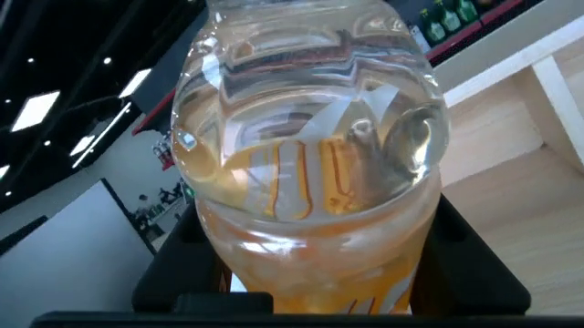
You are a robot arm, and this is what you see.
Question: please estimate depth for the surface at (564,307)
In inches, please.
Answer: About 10.3 inches.

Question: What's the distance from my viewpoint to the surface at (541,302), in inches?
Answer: About 10.8 inches.

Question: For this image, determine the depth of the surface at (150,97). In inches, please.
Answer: About 91.4 inches.

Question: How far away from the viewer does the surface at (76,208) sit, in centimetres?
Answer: About 61.1 centimetres.

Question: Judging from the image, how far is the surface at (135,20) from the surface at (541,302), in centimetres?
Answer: About 433.1 centimetres.

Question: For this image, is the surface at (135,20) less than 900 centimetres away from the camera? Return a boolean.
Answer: True

